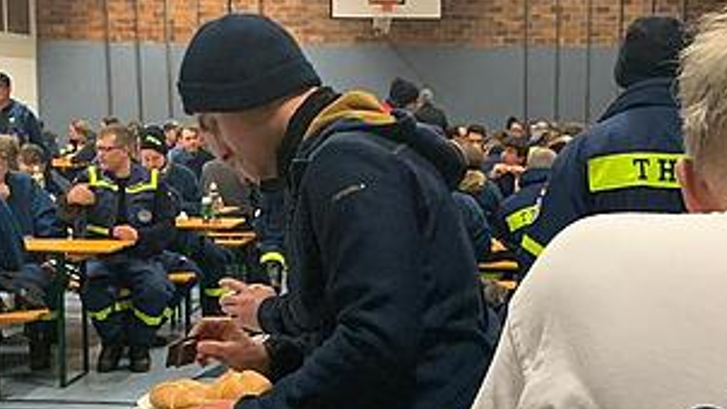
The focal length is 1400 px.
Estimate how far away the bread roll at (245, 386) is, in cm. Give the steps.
Edge pixels: (215, 386), (270, 386)
Physical size ≈ 10.8 cm
Size in pixels = 270 - 215 = 55 px
Depth = focal length · physical size / size in pixels = 1400 · 10.8 / 55 = 274.9 cm
